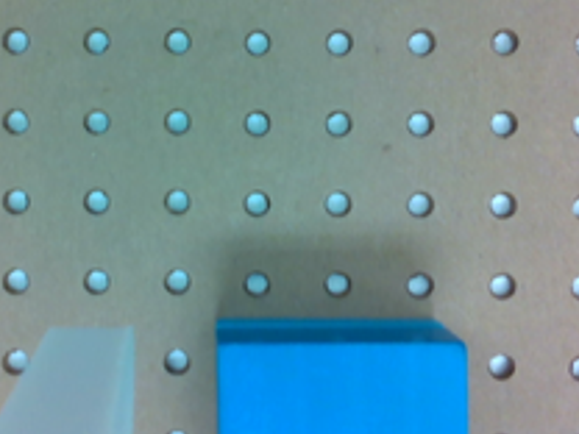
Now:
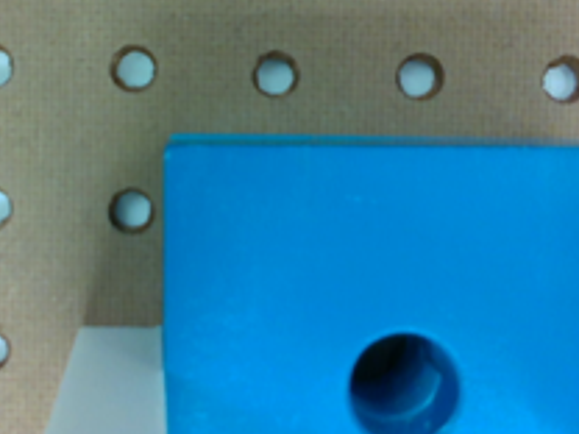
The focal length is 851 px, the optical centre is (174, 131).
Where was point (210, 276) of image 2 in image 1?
[222, 415]
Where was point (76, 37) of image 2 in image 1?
[144, 265]
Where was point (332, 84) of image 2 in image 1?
[288, 290]
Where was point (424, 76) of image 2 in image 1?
[341, 283]
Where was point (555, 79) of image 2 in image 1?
[415, 284]
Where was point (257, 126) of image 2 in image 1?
[247, 314]
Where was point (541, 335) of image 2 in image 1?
out of view
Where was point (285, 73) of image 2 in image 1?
[262, 282]
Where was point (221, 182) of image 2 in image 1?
[226, 366]
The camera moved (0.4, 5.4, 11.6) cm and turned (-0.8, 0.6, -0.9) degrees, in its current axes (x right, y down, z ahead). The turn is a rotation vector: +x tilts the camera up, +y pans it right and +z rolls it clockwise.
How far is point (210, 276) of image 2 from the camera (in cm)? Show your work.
In image 1: (222, 415)
Lens distortion: small
Without the rotation = (222, 415) rotated by (0.8, -0.6, 0.9) degrees = (209, 402)
Disparity in y = 402 - 276 = 126 px
Pixels from centre = 402 - 131 = 271 px
Depth = (focal length * move down - pixels from centre * move ahead) / disparity = (851 * 5.4 - 271 * 11.6) / 126 = (4595.4 - 3143.6) / 126 = 1451.8 / 126 = 11.5 cm
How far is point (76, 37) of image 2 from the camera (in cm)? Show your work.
In image 1: (144, 265)
Lens distortion: small
Without the rotation = (144, 265) rotated by (0.8, -0.6, 0.9) degrees = (133, 252)
Disparity in y = 252 - 37 = 215 px
Pixels from centre = 252 - 131 = 121 px
Depth = (focal length * move down - pixels from centre * move ahead) / disparity = (851 * 5.4 - 121 * 11.6) / 215 = (4595.4 - 1403.6) / 215 = 3191.8 / 215 = 14.8 cm
